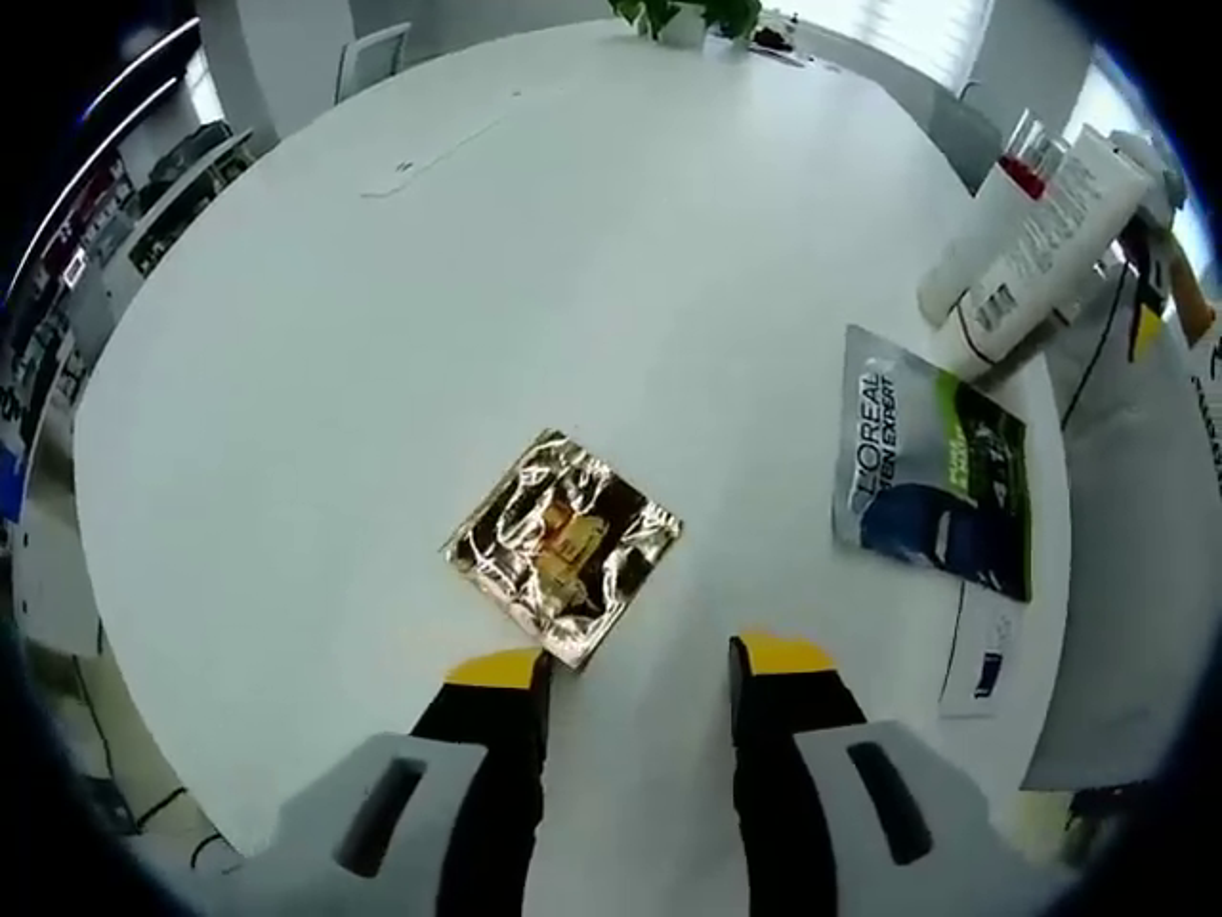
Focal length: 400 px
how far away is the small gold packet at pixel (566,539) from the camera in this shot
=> 0.136 meters.
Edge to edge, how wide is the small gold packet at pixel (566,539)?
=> 0.061 meters.
